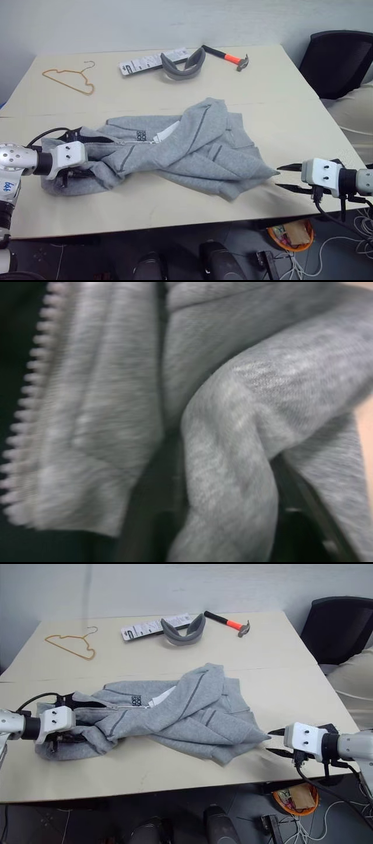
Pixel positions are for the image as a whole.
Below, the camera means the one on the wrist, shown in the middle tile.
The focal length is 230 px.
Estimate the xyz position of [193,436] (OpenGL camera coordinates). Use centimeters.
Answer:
(0.2, -0.4, -6.9)

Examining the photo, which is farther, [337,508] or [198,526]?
[337,508]

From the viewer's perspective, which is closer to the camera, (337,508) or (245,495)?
(245,495)

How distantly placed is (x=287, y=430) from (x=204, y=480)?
29mm

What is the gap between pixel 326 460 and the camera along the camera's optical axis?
0.284 feet

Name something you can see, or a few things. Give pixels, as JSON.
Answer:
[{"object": "zipper teeth", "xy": [29, 428]}]

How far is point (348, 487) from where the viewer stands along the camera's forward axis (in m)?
0.085

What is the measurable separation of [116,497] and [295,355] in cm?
6.8

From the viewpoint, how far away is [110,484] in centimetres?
6.9

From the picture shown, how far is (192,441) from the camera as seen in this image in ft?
0.224

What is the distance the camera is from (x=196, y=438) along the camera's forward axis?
0.068 m

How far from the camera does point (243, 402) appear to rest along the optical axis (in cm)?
6.5

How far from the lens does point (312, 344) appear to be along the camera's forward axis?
6.9cm

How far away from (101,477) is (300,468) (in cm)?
7.0

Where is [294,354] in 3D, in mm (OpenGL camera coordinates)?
(32, 21, -68)

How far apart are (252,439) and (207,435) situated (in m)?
0.013

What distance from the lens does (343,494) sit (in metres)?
0.084
